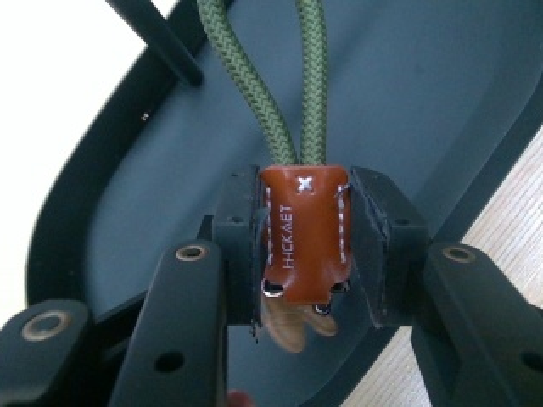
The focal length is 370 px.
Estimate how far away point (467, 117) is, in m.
0.17
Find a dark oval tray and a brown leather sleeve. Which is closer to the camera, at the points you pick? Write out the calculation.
Dark oval tray: pixel (452, 70), depth ≈ 17.4 cm
Brown leather sleeve: pixel (307, 190), depth ≈ 10.1 cm
Compare the depths: 10.1 < 17.4
Closer: brown leather sleeve
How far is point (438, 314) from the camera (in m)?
0.07
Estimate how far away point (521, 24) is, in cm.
17.2
